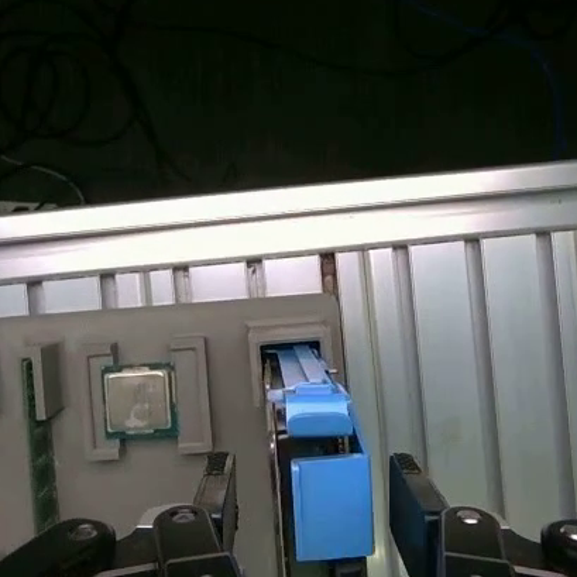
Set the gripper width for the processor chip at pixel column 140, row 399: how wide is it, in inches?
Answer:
1.4
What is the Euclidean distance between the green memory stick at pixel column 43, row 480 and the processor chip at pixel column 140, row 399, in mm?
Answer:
62
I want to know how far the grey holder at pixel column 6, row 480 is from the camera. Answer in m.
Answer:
0.291
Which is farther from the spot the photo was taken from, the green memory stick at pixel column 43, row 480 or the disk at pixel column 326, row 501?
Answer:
green memory stick
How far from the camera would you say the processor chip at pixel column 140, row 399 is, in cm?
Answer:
28.1
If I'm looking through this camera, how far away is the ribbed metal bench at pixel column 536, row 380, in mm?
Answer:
305
